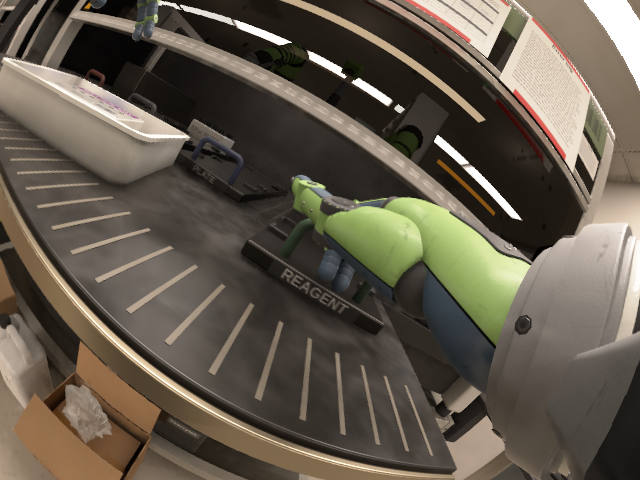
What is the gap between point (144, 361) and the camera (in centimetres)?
7.4

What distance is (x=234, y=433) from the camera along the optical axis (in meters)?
0.075

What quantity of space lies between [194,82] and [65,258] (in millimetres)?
1302

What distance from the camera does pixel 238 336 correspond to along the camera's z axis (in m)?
0.121

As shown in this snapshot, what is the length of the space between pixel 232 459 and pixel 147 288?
0.965 metres

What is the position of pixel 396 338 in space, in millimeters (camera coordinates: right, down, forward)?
(85, 110, 257)

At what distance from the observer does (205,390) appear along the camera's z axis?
0.259 feet

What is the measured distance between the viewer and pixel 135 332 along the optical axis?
78 millimetres

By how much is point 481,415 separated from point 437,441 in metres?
0.512

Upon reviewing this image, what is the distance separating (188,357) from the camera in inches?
3.45

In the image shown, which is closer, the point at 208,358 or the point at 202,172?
the point at 208,358

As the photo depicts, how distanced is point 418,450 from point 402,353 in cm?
12.7

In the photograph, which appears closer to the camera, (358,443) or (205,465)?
(358,443)

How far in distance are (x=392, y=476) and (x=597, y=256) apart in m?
0.131

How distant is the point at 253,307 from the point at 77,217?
12.8 centimetres

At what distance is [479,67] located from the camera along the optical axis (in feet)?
0.929

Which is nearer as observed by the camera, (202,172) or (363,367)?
(363,367)

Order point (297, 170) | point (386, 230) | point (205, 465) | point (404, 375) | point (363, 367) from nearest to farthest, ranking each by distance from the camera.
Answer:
point (386, 230), point (363, 367), point (404, 375), point (205, 465), point (297, 170)

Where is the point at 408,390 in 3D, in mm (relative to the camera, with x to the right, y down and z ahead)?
(69, 117, 164)

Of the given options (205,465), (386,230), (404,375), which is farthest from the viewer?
(205,465)

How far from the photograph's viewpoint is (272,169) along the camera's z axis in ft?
3.485

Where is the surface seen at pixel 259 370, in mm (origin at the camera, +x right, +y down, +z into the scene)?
(-29, 63, 108)

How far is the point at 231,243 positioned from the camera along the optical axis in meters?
0.222
